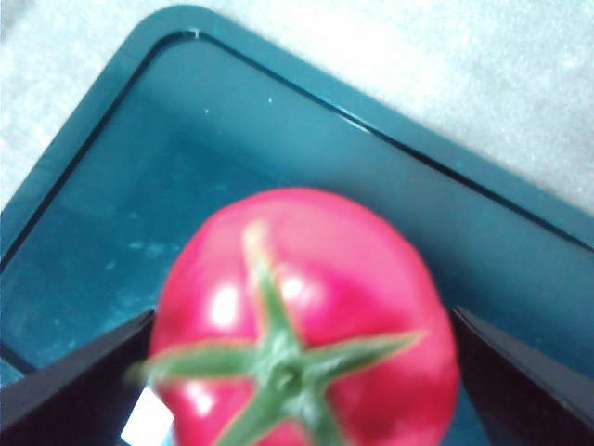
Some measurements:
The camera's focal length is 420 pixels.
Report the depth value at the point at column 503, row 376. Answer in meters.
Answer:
0.095 m
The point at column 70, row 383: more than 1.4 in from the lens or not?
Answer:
yes
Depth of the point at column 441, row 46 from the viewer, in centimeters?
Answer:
16.1 cm
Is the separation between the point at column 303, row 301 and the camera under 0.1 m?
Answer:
yes
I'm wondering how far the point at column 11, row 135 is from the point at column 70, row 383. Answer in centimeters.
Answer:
12.8 cm
